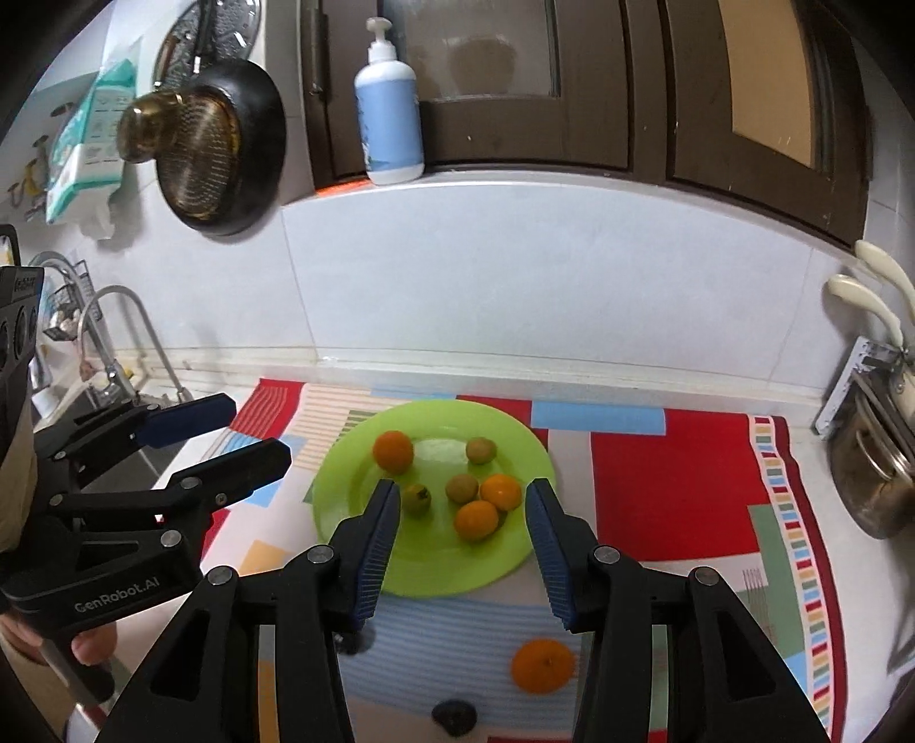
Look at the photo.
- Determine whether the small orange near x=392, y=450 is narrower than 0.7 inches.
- No
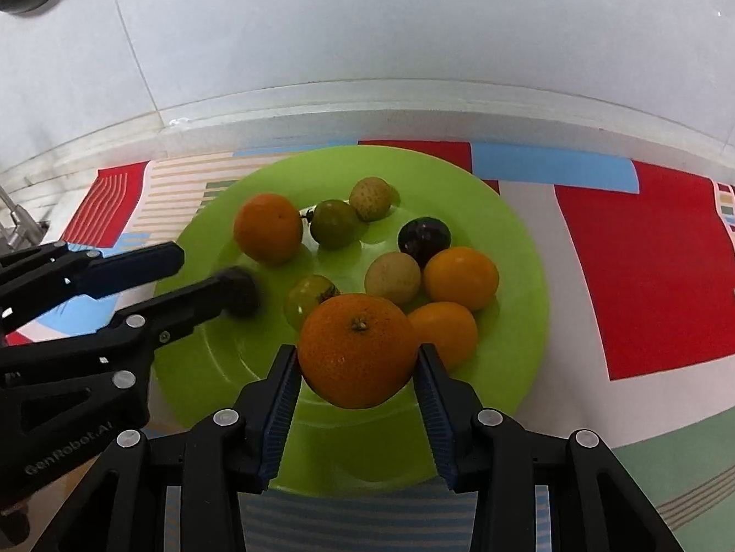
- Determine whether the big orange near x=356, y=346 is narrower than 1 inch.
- No
